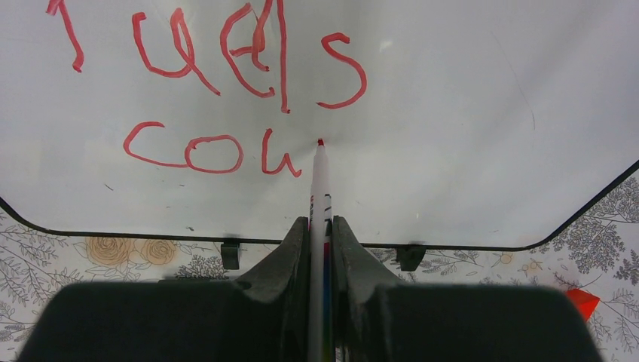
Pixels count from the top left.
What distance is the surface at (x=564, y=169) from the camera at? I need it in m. 0.206
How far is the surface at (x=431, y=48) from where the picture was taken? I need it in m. 0.144
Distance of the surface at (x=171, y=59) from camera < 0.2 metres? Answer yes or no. yes
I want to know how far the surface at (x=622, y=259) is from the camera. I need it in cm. 32.4
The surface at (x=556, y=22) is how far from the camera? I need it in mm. 136
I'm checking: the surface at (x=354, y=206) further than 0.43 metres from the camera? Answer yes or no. no
